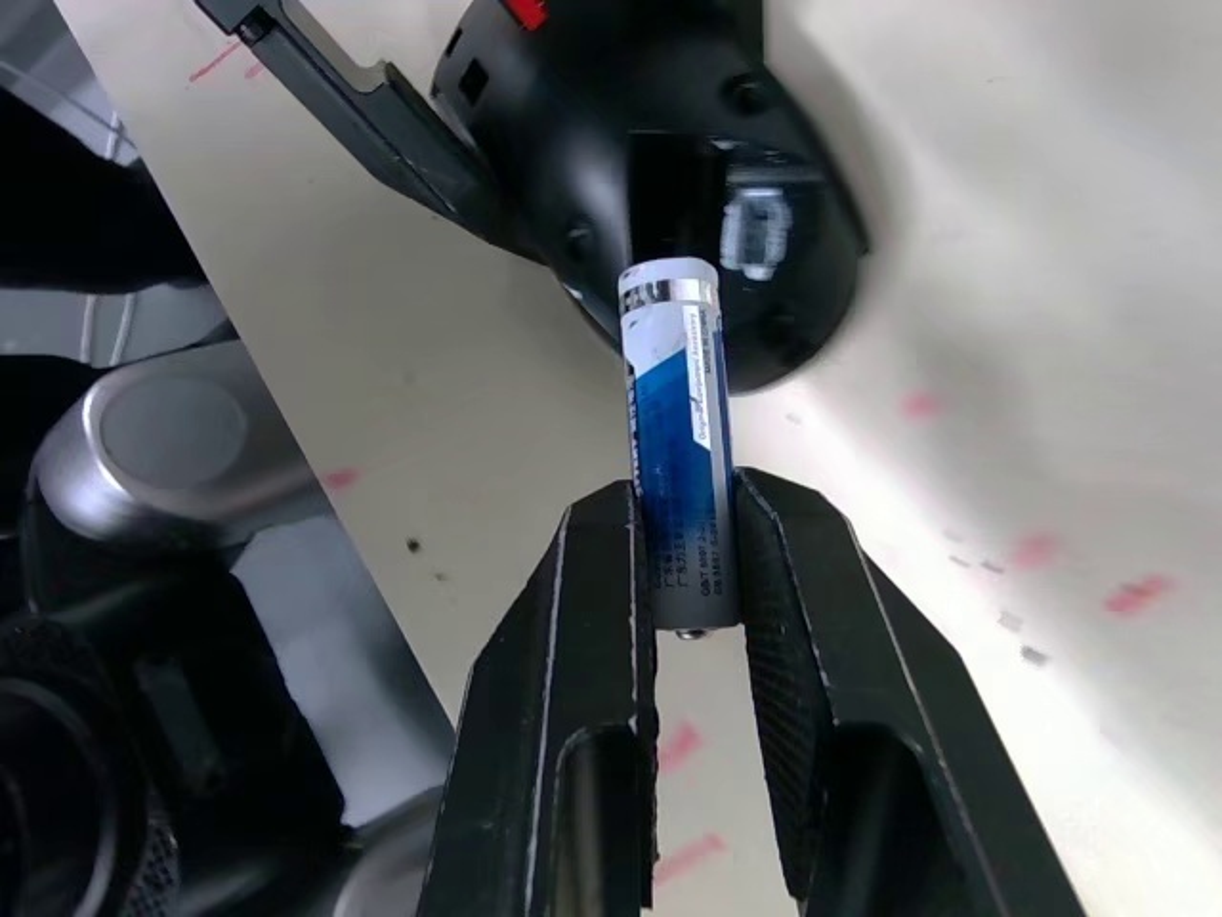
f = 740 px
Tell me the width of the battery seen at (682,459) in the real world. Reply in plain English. The battery seen at (682,459) is approximately 0.012 m in width.
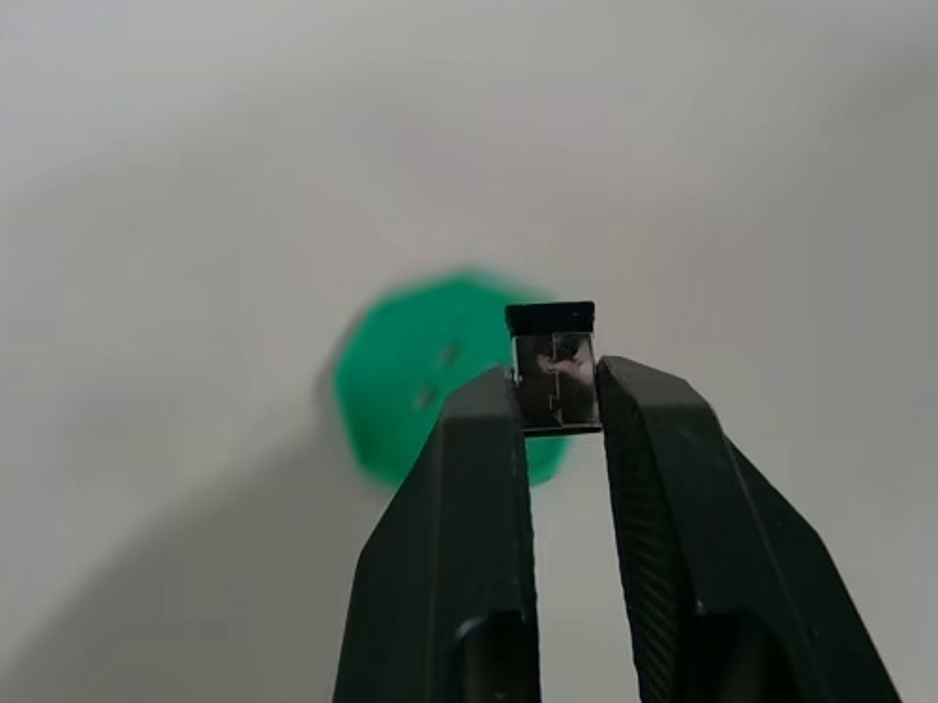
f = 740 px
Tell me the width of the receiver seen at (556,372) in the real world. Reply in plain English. The receiver seen at (556,372) is approximately 0.011 m in width.
